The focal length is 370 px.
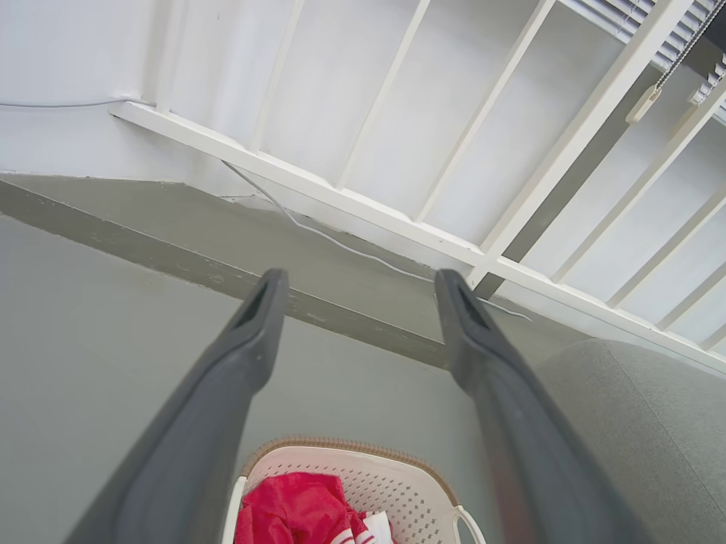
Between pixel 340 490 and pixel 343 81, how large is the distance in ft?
2.796

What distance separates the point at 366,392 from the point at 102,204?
2.093 ft

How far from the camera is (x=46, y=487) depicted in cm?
40.4

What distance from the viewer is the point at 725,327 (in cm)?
101.1

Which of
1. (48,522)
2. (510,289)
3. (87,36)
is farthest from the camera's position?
(510,289)

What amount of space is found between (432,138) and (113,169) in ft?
2.511

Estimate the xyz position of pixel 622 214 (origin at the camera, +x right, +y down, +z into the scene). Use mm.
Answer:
(575, -127, 825)

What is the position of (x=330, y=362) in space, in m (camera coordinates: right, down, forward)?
(-0.065, 0.182, 0.750)

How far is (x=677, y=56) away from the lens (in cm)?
72.2

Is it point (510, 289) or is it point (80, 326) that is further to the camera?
point (510, 289)

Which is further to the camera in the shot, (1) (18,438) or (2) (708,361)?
(2) (708,361)

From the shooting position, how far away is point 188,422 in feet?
0.211

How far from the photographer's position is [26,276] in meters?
0.584

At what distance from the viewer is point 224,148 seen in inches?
28.49

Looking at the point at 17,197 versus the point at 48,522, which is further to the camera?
the point at 17,197

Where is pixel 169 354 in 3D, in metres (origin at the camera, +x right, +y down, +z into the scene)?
(-0.323, 0.138, 0.604)

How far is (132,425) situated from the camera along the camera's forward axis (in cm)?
49.9

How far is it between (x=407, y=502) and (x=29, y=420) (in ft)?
1.683

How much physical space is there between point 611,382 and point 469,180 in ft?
2.092

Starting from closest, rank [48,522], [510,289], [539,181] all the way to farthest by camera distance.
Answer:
[48,522], [539,181], [510,289]

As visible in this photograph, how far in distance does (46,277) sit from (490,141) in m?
1.026

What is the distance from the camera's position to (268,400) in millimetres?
623

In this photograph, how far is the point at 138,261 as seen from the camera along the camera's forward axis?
0.710 m
